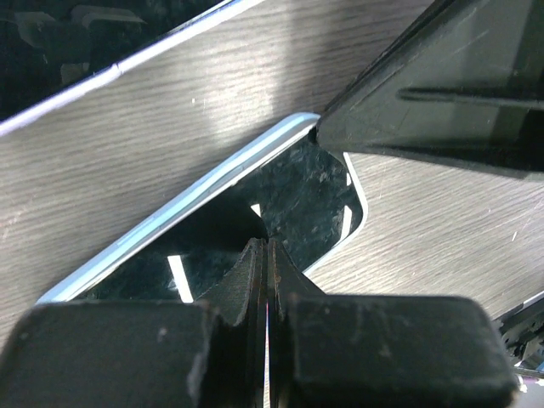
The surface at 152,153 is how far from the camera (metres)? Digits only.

0.132

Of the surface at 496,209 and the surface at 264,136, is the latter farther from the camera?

no

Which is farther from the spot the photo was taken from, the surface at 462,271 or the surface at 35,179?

surface at 462,271

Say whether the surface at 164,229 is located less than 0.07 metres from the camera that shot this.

no

